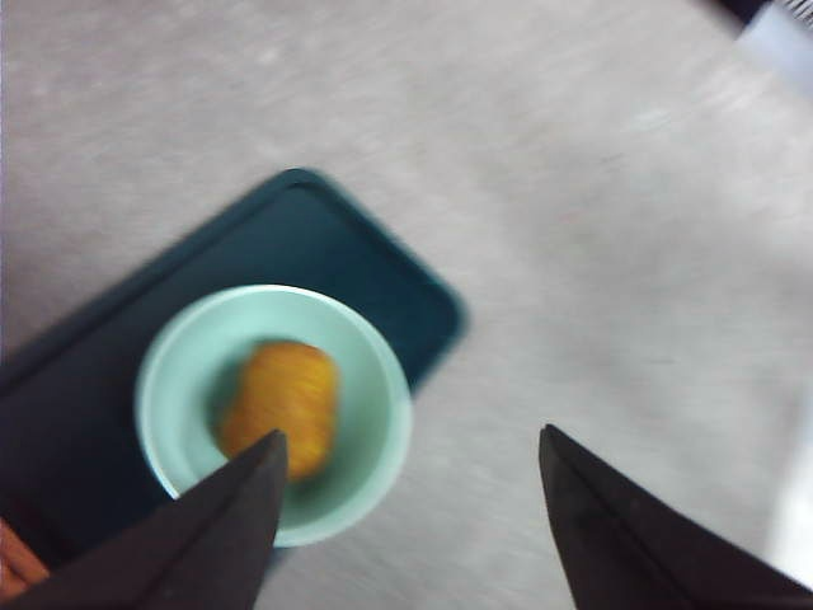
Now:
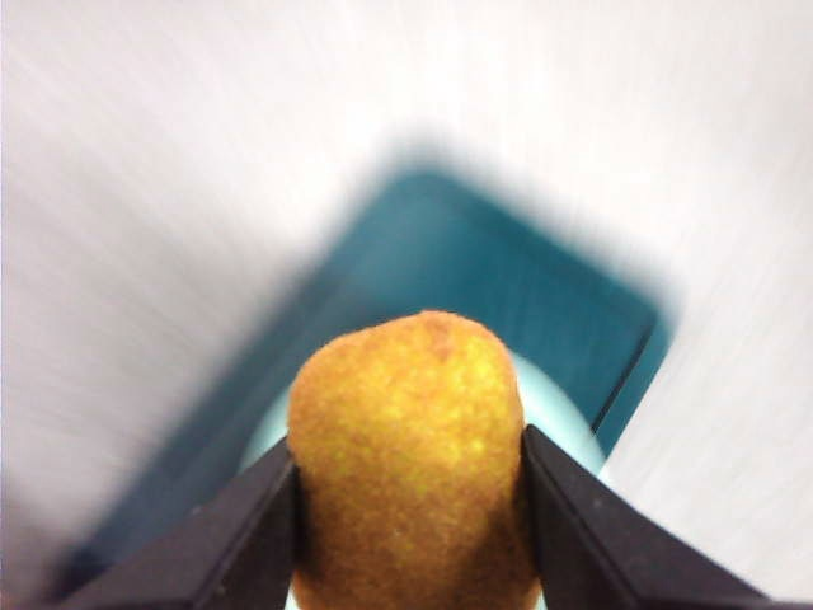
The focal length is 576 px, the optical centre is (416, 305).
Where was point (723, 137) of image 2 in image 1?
[515, 212]
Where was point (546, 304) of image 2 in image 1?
[380, 292]
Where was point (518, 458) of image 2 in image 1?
on the gripper
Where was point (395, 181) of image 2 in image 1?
[284, 180]
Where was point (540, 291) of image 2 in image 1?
[377, 282]
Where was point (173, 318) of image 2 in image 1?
[74, 238]
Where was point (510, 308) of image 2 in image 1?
[354, 289]
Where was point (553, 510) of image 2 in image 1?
on the gripper
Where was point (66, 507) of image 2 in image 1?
out of view
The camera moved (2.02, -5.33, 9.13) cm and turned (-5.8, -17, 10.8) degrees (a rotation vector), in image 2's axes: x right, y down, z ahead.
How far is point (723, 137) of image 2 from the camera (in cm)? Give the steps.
Match in image 1: (515, 212)
Lens distortion: small
With the camera's turn undone = (515, 212) rotated by (5.8, 17, -10.8) degrees = (682, 102)
Disparity in x = 682 - 723 = -41 px
Pixels from centre = 682 - 416 = 266 px
Depth = (focal length · move right - pixels from centre · move ahead) / disparity = (576 · 2.02 - 266 · 9.13) / (-41) = (1163.52 - 2428.58) / (-41) = -1265.06 / (-41) = 30.9 cm
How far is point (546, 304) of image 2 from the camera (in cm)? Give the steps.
Match in image 1: (380, 292)
Lens distortion: small
With the camera's turn undone = (380, 292) rotated by (5.8, 17, -10.8) degrees = (545, 223)
Disparity in y = 223 - 304 = -81 px
Pixels from centre = 223 - 305 = -82 px
Depth = (focal length · move down - pixels from centre · move ahead) / disparity = (576 · (-5.33) - (-82) · 9.13) / (-81) = (-3070.08 - (-748.66)) / (-81) = -2321.42 / (-81) = 28.7 cm
